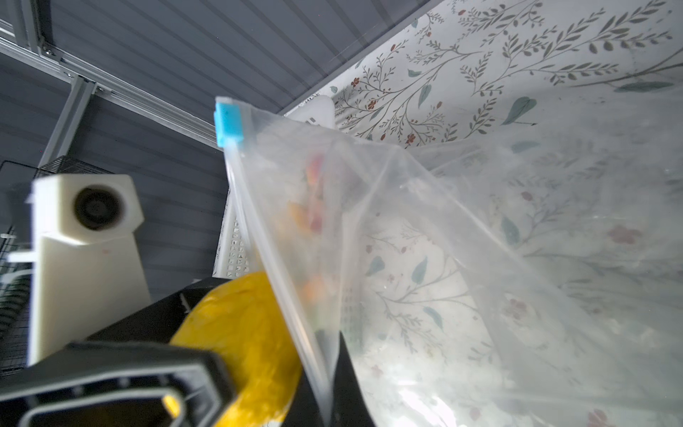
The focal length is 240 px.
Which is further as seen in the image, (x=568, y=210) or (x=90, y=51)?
(x=90, y=51)

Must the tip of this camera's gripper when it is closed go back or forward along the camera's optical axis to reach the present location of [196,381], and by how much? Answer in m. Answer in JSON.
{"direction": "back", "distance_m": 0.022}

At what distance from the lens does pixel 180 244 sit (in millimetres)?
682

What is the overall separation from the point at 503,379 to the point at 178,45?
0.721 metres

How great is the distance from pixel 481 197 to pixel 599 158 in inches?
3.42

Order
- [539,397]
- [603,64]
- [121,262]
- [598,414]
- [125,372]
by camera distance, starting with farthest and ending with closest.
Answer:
[603,64], [539,397], [598,414], [121,262], [125,372]

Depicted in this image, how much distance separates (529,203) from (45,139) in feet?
2.859

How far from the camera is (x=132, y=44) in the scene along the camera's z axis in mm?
513

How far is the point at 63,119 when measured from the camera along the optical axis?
0.537 meters

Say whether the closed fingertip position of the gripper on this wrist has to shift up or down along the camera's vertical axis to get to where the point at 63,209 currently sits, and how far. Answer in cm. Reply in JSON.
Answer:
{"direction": "up", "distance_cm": 5.0}

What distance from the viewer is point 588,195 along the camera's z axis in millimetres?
195

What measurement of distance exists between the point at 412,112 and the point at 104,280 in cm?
35.5

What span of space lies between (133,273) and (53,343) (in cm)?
4.0

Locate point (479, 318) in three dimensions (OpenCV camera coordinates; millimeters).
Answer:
(142, 98, 225)

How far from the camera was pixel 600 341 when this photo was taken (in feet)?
0.567

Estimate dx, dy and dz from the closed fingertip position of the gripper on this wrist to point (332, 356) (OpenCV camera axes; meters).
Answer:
(0.002, -0.005, -0.017)

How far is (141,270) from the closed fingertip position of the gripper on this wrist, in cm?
12.3

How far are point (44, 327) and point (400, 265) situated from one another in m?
0.284

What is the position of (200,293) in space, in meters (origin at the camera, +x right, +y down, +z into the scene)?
(-0.072, 0.045, 0.135)

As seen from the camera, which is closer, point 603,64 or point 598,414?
point 598,414

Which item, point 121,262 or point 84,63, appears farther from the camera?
point 84,63

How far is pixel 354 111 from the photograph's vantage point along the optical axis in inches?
16.58

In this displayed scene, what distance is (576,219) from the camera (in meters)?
0.196

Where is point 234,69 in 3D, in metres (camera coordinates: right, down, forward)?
(-0.219, -0.299, 0.556)

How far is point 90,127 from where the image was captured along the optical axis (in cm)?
58.3

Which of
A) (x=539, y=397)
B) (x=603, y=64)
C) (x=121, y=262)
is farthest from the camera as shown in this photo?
(x=603, y=64)

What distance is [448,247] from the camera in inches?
10.15
